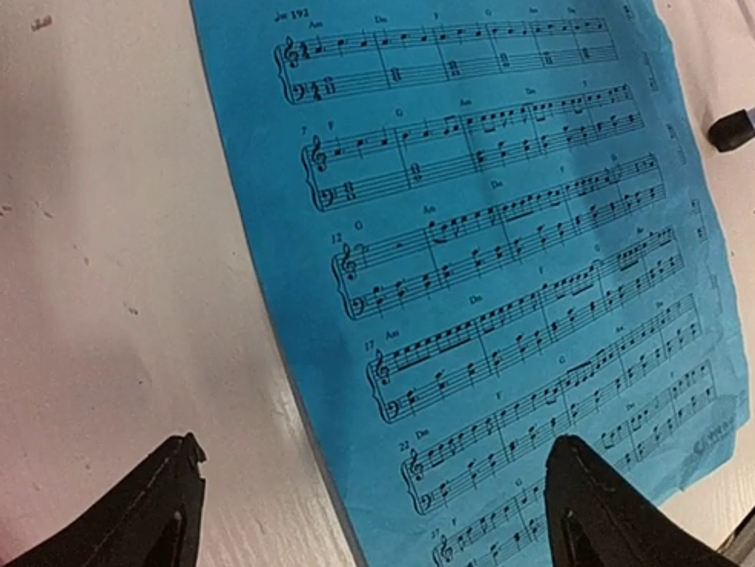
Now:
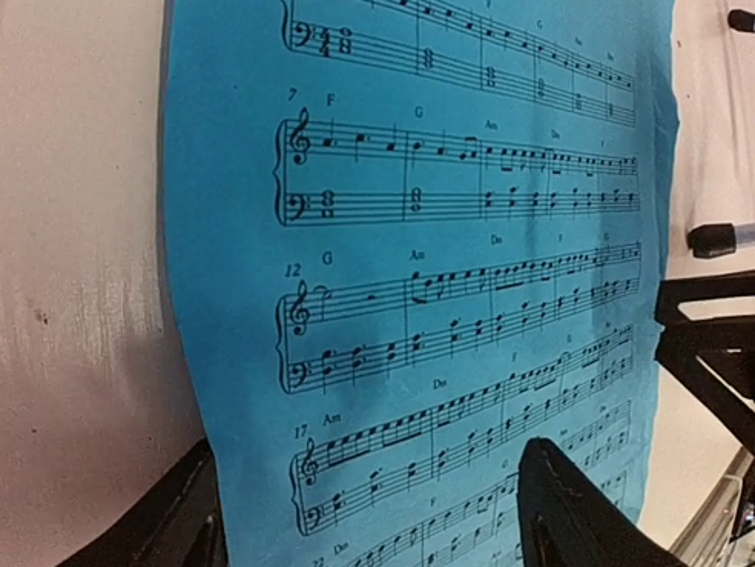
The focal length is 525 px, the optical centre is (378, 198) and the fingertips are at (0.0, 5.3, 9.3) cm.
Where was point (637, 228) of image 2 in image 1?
[646, 142]
